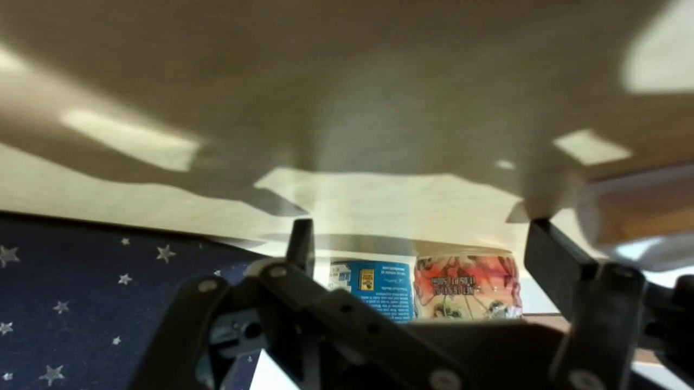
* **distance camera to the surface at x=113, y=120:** 81 millimetres
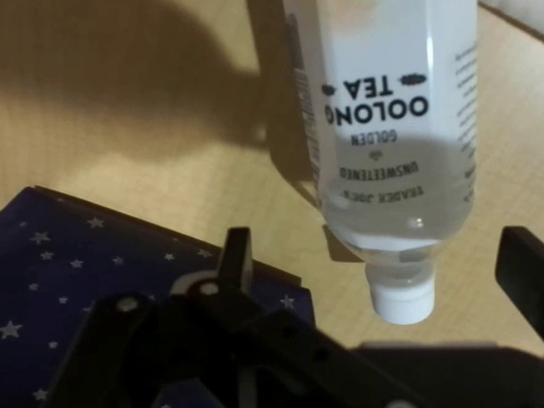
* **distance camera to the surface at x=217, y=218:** 261 millimetres
